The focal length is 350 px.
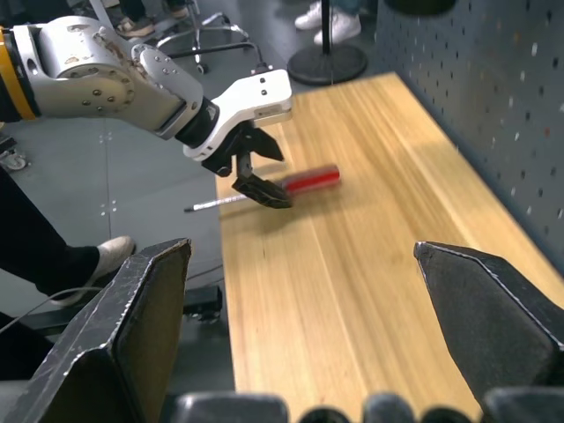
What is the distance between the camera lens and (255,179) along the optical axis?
346 millimetres

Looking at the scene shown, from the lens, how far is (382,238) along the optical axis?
0.34 meters

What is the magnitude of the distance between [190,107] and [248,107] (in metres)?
0.05

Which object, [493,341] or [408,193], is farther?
[408,193]

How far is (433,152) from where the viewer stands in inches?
16.21

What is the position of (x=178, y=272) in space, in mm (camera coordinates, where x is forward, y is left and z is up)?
(90, 26, -16)

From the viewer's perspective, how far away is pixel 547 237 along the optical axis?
314 mm

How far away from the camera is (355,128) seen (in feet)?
1.50

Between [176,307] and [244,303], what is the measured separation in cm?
23.1

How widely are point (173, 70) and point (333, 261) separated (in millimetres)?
225

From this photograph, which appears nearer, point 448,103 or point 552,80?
point 552,80

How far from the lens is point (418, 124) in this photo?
448 mm

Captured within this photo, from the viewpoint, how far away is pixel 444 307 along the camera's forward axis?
89 millimetres

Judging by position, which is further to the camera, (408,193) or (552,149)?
(408,193)

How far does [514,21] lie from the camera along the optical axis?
299 mm

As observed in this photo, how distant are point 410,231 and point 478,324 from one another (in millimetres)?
279

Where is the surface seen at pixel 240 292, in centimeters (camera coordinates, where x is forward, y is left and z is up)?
(31.7, 3.4, -7.3)

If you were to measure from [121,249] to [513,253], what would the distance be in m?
1.10

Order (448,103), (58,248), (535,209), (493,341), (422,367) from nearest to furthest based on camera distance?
(493,341)
(422,367)
(535,209)
(448,103)
(58,248)

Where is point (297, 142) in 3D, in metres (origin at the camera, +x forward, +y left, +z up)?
(0.450, -0.026, 0.090)

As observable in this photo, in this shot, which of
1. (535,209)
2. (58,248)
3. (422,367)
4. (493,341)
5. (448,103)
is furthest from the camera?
(58,248)

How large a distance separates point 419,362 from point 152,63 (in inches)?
12.51

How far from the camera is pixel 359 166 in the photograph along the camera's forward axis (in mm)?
408
